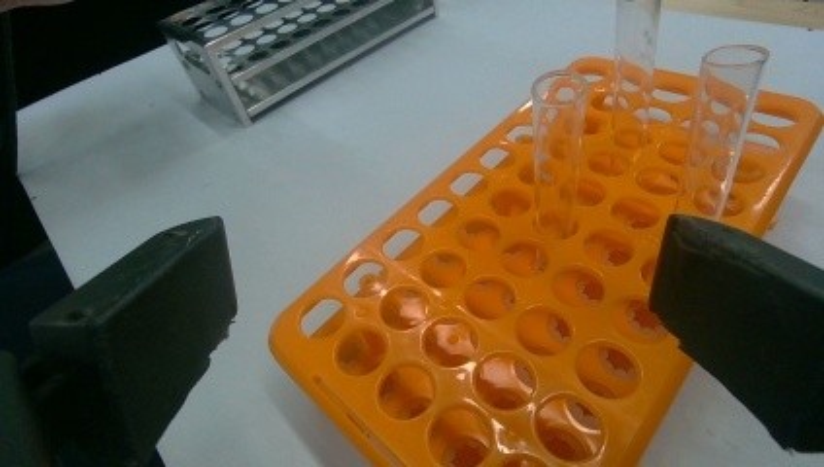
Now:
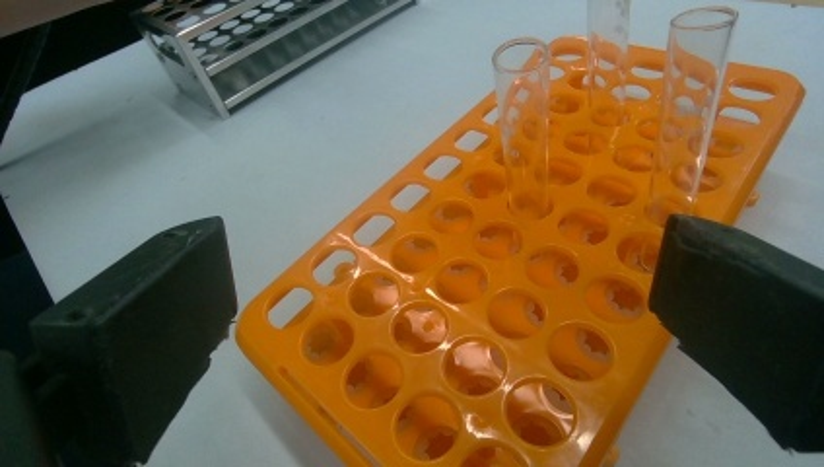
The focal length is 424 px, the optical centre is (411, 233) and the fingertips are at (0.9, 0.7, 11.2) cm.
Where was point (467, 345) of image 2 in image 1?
[493, 360]
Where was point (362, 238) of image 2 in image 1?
[390, 251]
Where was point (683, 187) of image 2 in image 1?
[705, 210]
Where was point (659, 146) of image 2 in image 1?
[685, 171]
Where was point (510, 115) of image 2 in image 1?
[544, 141]
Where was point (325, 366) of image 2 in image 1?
[358, 377]
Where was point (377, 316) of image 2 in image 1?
[409, 329]
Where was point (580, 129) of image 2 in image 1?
[602, 150]
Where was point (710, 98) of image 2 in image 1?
[738, 128]
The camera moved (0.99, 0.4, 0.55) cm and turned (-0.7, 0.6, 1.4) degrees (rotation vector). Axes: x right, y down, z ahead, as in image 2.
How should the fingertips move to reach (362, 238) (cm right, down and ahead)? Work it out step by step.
Same point in image 1: (390, 251)
Lens distortion: small
Without the rotation = (390, 251) rotated by (0.7, -0.6, -1.4) degrees = (386, 246)
Disparity in x = 386 - 362 = 24 px
Pixels from centre = 386 - 411 = -25 px
Depth = (focal length * move right - pixels from centre * move ahead) / disparity = (424 * 0.99 - (-25) * 0.55) / 24 = (419.76 - (-13.75)) / 24 = 433.51 / 24 = 18.1 cm
Right of the camera = (x - centre x) * depth / focal length = (362 - 411) * 18.1 / 424 = -2.1 cm
Down from the camera = (y - centre y) * depth / focal length = (238 - 233) * 18.1 / 424 = 0.2 cm
Offset = (right, down, depth) - fingertips = (-2.1, 0.2, 18.1) - (0.9, 0.7, 11.2) = (-3.0, -0.5, 6.9) cm
Between the fingers? no
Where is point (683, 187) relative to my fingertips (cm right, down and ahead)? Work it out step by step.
Same point in image 1: (705, 210)
Lens distortion: small, but there's too little parallax to triangulate reliably
Depth ≈ 14.2 cm
Right of the camera = (x - centre x) * depth / focal length = (683 - 411) * 14.2 / 424 = 9.1 cm
Down from the camera = (y - centre y) * depth / focal length = (187 - 233) * 14.2 / 424 = -1.5 cm
Offset = (right, down, depth) - fingertips = (9.1, -1.5, 14.2) - (0.9, 0.7, 11.2) = (8.2, -2.2, 3.0) cm
Between the fingers? no
